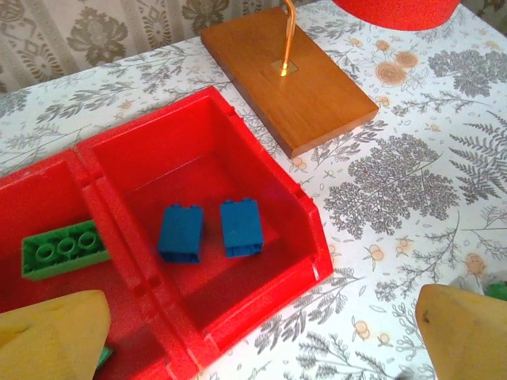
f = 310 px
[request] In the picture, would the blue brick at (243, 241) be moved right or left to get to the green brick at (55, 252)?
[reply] left
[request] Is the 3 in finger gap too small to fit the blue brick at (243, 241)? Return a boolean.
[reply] false
